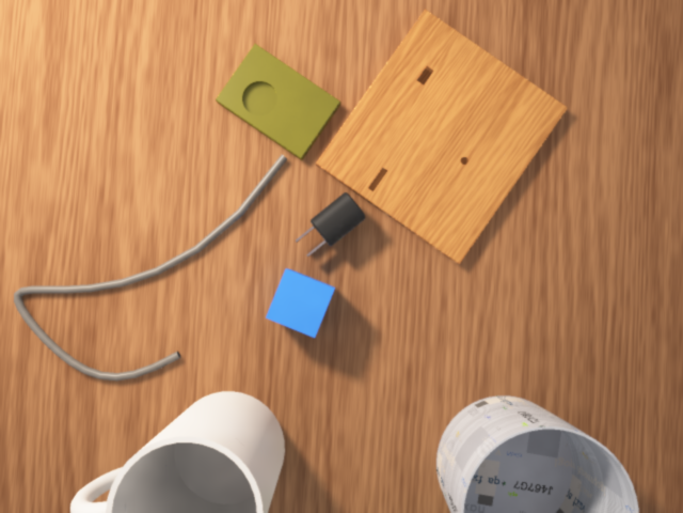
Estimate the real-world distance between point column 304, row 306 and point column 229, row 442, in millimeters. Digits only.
100

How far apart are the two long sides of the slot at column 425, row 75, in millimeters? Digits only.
6

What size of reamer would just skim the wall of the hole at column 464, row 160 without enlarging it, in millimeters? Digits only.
6

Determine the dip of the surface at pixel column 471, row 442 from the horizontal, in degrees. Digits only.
89

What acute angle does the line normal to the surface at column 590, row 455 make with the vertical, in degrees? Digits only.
89

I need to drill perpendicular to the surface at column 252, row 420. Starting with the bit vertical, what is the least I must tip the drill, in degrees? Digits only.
90

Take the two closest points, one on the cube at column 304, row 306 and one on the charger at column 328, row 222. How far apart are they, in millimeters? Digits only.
13

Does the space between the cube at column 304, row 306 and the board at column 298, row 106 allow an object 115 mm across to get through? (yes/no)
no

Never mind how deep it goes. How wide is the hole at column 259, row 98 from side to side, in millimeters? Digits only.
25

